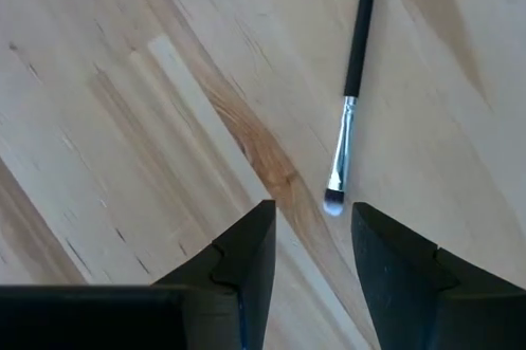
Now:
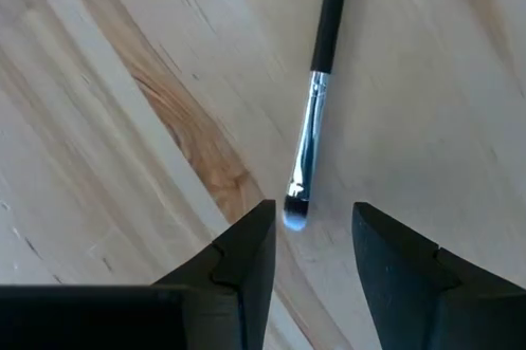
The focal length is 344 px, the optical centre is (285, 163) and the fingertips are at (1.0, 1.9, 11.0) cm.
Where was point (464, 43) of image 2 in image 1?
[451, 78]
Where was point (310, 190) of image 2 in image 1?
[345, 184]
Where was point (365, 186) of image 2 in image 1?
[386, 185]
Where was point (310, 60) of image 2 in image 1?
[343, 89]
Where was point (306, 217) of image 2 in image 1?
[342, 205]
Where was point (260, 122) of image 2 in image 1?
[307, 134]
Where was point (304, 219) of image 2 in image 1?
[341, 207]
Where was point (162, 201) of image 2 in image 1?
[229, 196]
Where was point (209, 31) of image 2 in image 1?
[268, 68]
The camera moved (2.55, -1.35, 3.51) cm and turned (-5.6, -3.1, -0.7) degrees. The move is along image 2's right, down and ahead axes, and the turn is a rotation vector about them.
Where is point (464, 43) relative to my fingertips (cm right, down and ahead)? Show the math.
In image 1: (451, 78)
Lens distortion: small
Without the rotation = (451, 78) rotated by (5.6, 3.1, 0.7) degrees = (481, 41)
Parallax in x = 481 - 464 = 17 px
Pixels from centre = 481 - 285 = 196 px
Depth = (focal length * move right - pixels from centre * move ahead) / parallax = (344 * 2.55 - 196 * 3.51) / 17 = (877.2 - 687.96) / 17 = 189.24 / 17 = 11.1 cm
Right of the camera = (x - centre x) * depth / focal length = (464 - 285) * 11.1 / 344 = 5.8 cm
Down from the camera = (y - centre y) * depth / focal length = (43 - 163) * 11.1 / 344 = -3.9 cm
Offset = (right, down, depth) - fingertips = (5.8, -3.9, 11.1) - (1.0, 1.9, 11.0) = (4.8, -5.8, 0.1) cm
Would closing now pinch that exact spot? no
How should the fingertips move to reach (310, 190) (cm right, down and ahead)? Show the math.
In image 1: (345, 184)
Lens distortion: small
Without the rotation = (345, 184) rotated by (5.6, 3.1, 0.7) degrees = (364, 151)
Parallax in x = 364 - 310 = 54 px
Pixels from centre = 364 - 285 = 79 px
Depth = (focal length * move right - pixels from centre * move ahead) / parallax = (344 * 2.55 - 79 * 3.51) / 54 = (877.2 - 277.29) / 54 = 599.91 / 54 = 11.1 cm
Right of the camera = (x - centre x) * depth / focal length = (310 - 285) * 11.1 / 344 = 0.8 cm
Down from the camera = (y - centre y) * depth / focal length = (190 - 163) * 11.1 / 344 = 0.9 cm
Offset = (right, down, depth) - fingertips = (0.8, 0.9, 11.1) - (1.0, 1.9, 11.0) = (-0.2, -1.0, 0.1) cm
Would closing now pinch that exact spot? yes
